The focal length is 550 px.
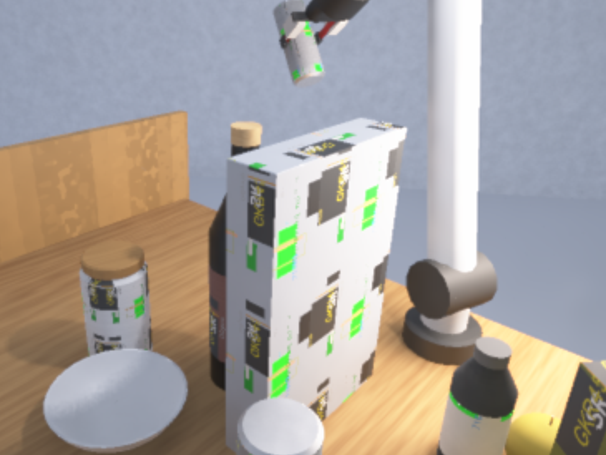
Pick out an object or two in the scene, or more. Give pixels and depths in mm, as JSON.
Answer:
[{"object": "bowl", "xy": [115, 399], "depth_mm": 588}, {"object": "can", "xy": [299, 47], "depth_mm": 852}, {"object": "box", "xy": [307, 264], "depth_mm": 471}]

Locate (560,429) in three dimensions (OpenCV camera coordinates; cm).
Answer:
(17.0, 13.5, 39.1)

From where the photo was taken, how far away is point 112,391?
0.596 m

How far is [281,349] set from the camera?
0.478 meters

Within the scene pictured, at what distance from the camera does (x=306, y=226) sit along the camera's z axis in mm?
450

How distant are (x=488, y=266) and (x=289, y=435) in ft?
1.233

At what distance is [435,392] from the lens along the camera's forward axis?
65.1 cm

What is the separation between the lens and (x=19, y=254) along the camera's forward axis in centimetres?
86.2

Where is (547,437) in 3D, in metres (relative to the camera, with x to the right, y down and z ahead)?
(0.216, 0.189, 0.525)

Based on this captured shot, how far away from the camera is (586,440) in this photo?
1.201ft

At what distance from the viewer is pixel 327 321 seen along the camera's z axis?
1.747 ft

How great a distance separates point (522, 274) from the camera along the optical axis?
2.600 m
